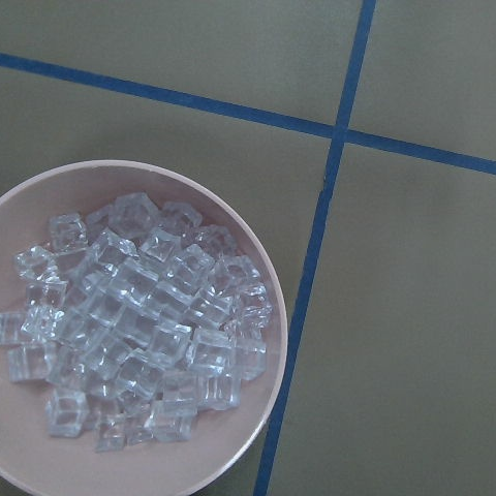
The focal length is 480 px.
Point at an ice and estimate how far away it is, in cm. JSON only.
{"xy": [66, 408], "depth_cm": 31.8}
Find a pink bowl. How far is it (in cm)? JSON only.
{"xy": [2, 413], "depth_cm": 30.0}
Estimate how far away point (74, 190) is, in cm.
29.7
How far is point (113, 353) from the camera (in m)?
0.312
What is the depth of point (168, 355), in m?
0.314
